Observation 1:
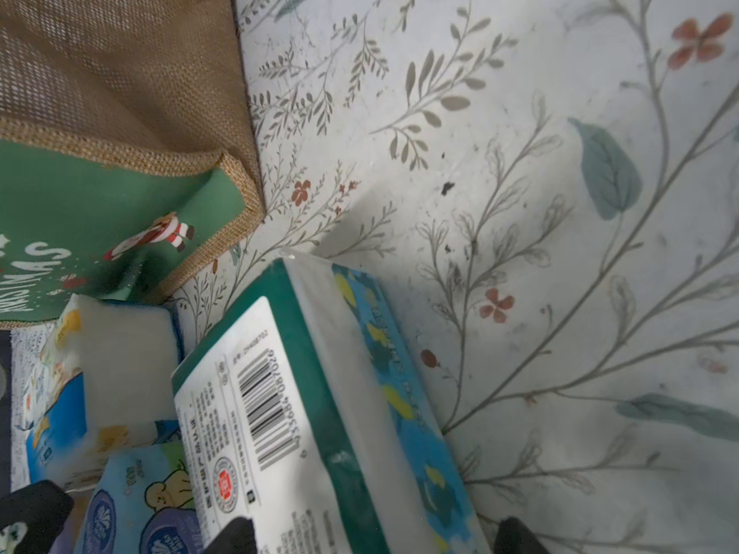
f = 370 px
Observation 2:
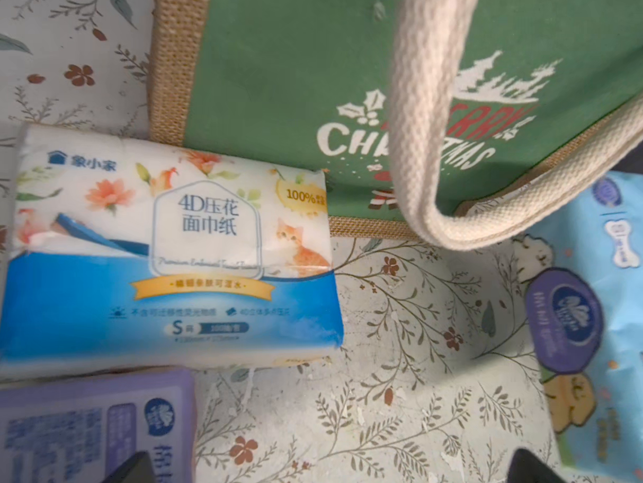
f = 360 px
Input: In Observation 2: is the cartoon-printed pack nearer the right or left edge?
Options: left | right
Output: right
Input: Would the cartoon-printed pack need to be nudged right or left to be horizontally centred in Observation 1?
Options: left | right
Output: right
